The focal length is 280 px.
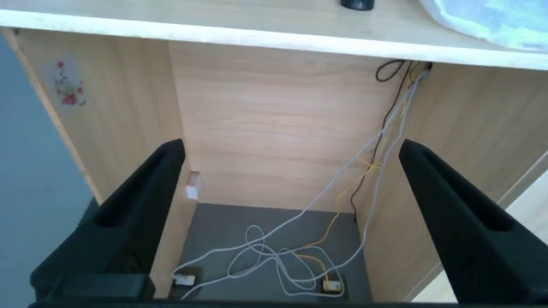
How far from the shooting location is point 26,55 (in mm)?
359

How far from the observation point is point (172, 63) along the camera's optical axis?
0.844m

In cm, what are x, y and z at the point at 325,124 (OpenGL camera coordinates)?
(18.6, 11.7, -97.1)

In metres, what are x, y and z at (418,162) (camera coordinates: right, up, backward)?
(0.055, -0.002, -0.106)

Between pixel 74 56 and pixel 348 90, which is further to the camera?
pixel 348 90

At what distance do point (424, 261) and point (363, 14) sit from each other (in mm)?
663

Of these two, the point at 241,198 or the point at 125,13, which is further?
the point at 241,198

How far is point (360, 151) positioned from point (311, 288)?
54.1cm

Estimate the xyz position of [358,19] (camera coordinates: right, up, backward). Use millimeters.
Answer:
(105, 169, -340)

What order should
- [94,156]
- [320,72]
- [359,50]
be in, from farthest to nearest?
1. [320,72]
2. [94,156]
3. [359,50]

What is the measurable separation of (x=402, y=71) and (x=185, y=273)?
102.4 cm

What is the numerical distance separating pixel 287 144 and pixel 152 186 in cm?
94.8

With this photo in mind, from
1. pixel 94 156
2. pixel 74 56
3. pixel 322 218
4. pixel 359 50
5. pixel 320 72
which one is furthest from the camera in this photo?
pixel 322 218

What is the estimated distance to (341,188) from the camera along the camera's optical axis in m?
1.159

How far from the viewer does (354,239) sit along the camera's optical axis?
1177mm

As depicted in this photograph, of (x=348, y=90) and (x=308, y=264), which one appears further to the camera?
(x=308, y=264)

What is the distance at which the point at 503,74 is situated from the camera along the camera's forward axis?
1.761 feet

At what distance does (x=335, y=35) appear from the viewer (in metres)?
0.282

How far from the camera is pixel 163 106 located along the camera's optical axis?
812 mm

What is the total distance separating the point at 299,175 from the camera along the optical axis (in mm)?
1141

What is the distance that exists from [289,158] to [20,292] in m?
1.082

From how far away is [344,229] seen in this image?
1.203 m

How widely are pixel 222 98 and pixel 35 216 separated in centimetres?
94.6
